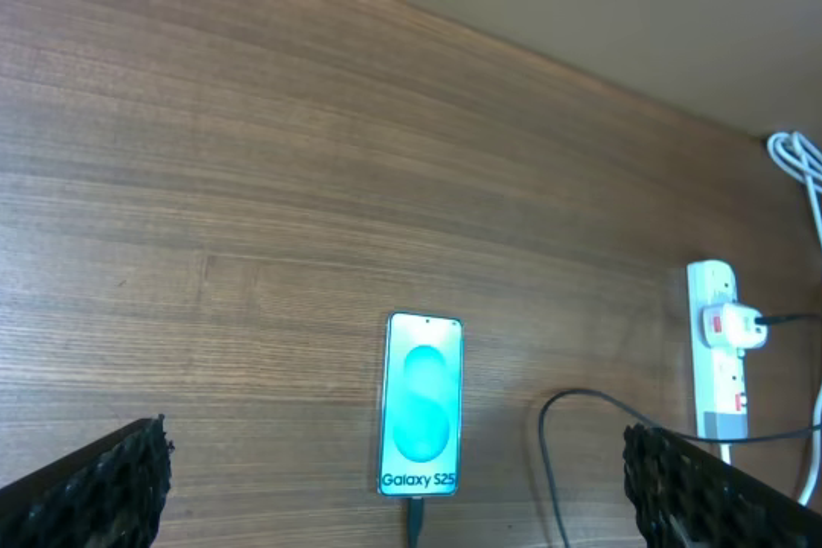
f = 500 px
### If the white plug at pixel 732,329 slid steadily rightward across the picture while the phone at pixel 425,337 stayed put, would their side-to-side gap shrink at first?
no

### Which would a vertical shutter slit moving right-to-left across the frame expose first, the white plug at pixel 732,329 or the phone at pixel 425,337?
the white plug

